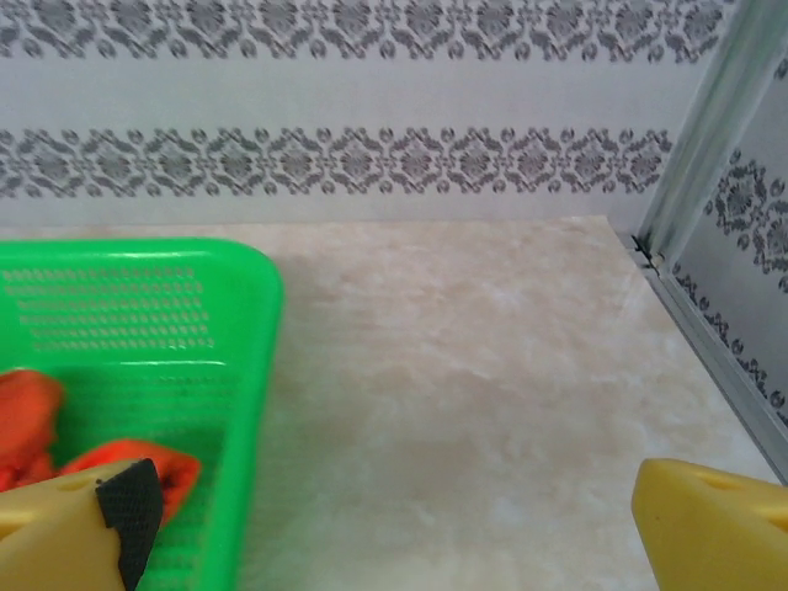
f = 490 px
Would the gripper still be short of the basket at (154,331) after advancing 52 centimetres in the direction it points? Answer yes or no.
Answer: no
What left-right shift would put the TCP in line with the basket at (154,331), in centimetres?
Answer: 17.9 centimetres to the left
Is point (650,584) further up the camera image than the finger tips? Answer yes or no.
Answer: no
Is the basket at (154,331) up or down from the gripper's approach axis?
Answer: down
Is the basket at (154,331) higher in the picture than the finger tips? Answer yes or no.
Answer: yes
